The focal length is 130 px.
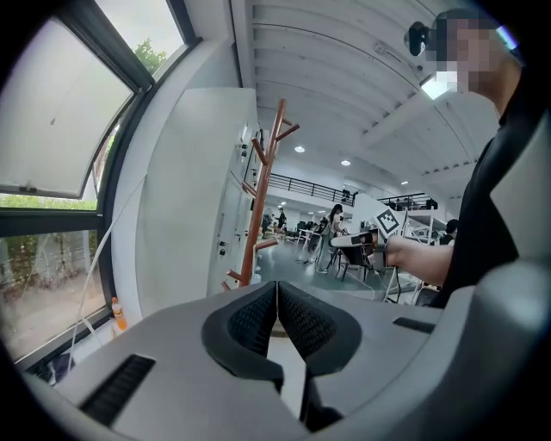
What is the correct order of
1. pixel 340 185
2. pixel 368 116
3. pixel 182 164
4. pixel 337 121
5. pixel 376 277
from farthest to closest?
1. pixel 340 185
2. pixel 376 277
3. pixel 337 121
4. pixel 368 116
5. pixel 182 164

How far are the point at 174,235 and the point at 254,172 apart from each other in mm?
658

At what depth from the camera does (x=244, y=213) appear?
106.9cm

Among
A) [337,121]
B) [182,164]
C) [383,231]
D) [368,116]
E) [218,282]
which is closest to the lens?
[383,231]

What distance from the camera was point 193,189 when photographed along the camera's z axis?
0.483 metres

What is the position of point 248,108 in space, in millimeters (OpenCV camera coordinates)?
(-134, -536, 504)

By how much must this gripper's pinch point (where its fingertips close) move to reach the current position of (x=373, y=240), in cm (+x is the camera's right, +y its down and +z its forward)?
(23.9, 0.0, 17.6)

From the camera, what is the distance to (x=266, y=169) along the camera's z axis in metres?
0.434

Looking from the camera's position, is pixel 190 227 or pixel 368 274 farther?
pixel 368 274

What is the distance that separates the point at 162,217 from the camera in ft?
1.554

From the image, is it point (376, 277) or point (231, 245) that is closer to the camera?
point (231, 245)

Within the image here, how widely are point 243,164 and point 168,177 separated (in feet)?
1.325

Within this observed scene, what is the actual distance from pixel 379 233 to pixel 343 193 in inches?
202.93

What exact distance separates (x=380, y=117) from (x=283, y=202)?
12.076ft

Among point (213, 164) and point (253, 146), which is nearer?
point (213, 164)

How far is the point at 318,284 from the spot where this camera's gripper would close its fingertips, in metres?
2.580

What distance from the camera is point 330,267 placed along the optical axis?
3.221 meters

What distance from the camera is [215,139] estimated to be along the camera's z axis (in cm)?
48.7

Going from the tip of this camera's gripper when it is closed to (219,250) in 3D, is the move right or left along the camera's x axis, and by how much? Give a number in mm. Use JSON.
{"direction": "left", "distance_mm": 266}

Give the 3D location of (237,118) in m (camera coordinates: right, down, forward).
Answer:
(-0.179, -0.462, 0.492)

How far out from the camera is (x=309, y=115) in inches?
70.79

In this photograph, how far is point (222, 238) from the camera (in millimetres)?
613

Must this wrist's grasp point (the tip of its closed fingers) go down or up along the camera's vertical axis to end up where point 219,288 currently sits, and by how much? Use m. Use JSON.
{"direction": "down", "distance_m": 0.363}

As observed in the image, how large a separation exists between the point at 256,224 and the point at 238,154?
385 millimetres

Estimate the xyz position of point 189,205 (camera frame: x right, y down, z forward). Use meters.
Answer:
(-0.361, -0.060, 0.483)

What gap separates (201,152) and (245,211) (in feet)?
2.245

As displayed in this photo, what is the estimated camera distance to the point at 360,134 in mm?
1855
